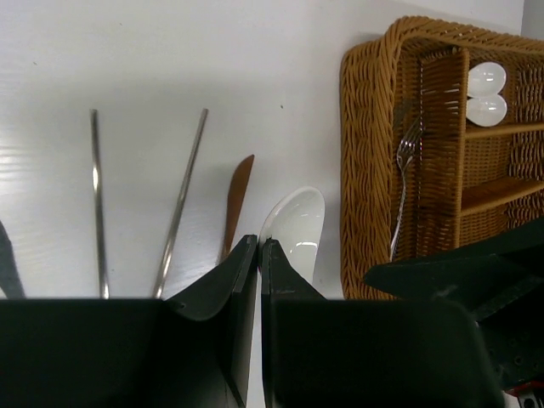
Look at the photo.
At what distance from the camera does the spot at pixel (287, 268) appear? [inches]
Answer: 4.1 inches
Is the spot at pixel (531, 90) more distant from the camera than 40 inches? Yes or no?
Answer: No
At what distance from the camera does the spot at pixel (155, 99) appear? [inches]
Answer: 8.7 inches
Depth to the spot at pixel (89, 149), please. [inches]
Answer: 8.0 inches
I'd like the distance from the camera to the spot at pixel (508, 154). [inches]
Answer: 20.4 inches
